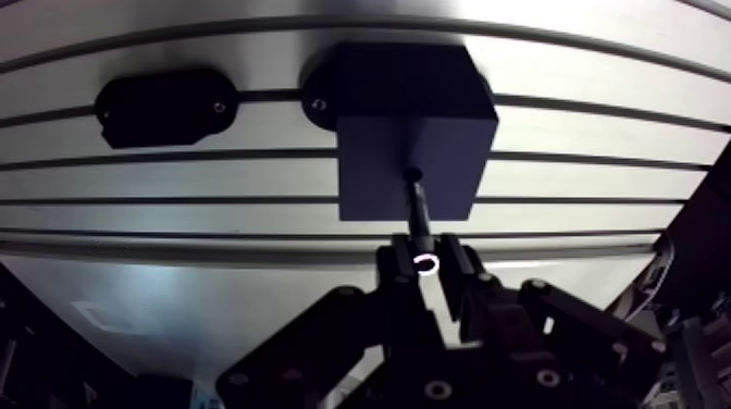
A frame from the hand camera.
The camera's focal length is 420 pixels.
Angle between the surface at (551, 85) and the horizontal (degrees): 0
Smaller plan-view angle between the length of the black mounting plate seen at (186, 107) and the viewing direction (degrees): 86
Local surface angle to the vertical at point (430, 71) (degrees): 1
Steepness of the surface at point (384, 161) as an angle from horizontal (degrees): 1
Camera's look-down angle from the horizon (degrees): 40
